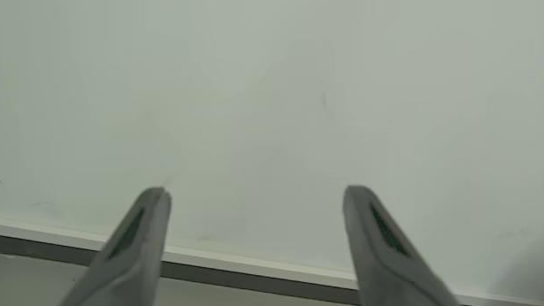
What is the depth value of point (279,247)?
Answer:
It's roughly 726 mm from the lens.
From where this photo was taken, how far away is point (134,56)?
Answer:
557 mm, roughly.
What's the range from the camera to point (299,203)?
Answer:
Estimated at 681 mm.
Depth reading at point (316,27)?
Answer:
Looks like 549 mm.
